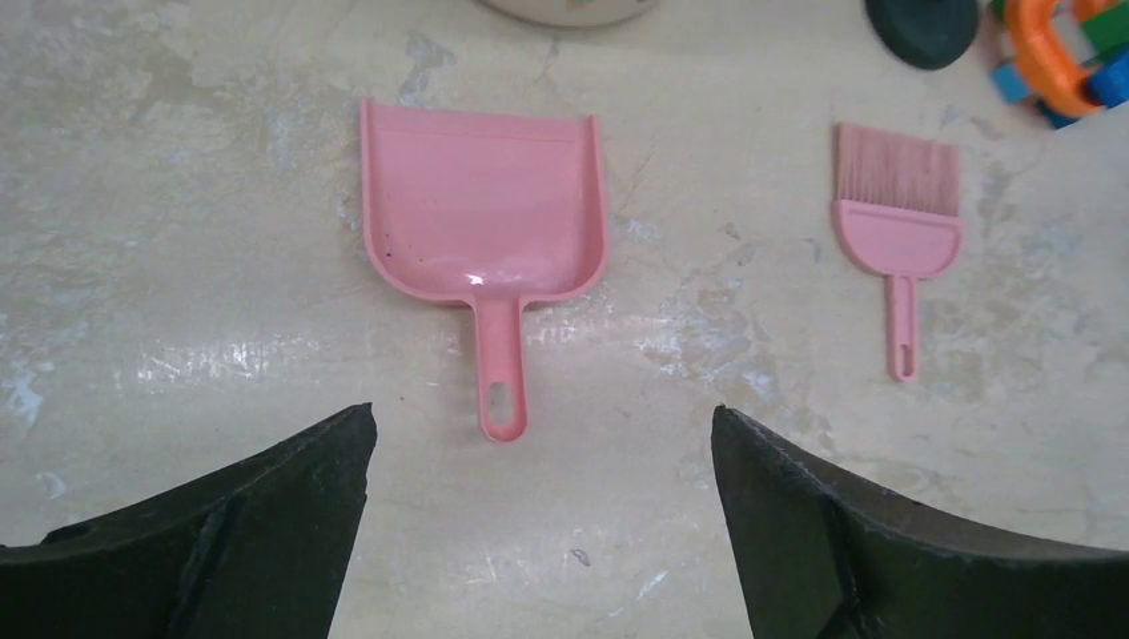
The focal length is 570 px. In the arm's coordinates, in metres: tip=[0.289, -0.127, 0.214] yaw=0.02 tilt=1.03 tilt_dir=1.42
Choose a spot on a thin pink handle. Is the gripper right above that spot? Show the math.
Thin pink handle: pixel (495, 312)
Where the gripper would land: (463, 419)
Offset right in the picture ≈ 0.015 m
Offset up in the picture ≈ 0.062 m
Picture right, in the arm's axes = (cos(yaw), sin(yaw)) = (cos(0.02), sin(0.02)) = (1.000, 0.020)
Picture up, in the arm's axes = (-sin(yaw), cos(yaw)) = (-0.020, 1.000)
Move = offset right * picture right + offset up * picture up = 0.015 * (1.000, 0.020) + 0.062 * (-0.020, 1.000) = (0.014, 0.062) m
Goal = tip + move = (0.289, -0.127) + (0.014, 0.062) = (0.303, -0.065) m
Length of the move = sqrt(0.014^2 + 0.062^2) = 0.064 m
Lined up (within 0.02 m)? 0.064 >= 0.02, so no
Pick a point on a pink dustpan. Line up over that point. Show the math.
Pink dustpan: pixel (483, 183)
Where the gripper would land: (463, 419)
Offset right in the picture ≈ 0.007 m
Offset up in the picture ≈ 0.144 m
Picture right, in the arm's axes = (cos(yaw), sin(yaw)) = (cos(0.02), sin(0.02)) = (1.000, 0.020)
Picture up, in the arm's axes = (-sin(yaw), cos(yaw)) = (-0.020, 1.000)
Move = offset right * picture right + offset up * picture up = 0.007 * (1.000, 0.020) + 0.144 * (-0.020, 1.000) = (0.004, 0.144) m
Goal = tip + move = (0.289, -0.127) + (0.004, 0.144) = (0.293, 0.017) m
Length of the move = sqrt(0.004^2 + 0.144^2) = 0.144 m
Lined up before moving (within 0.02 m)? 0.144 >= 0.02, so no
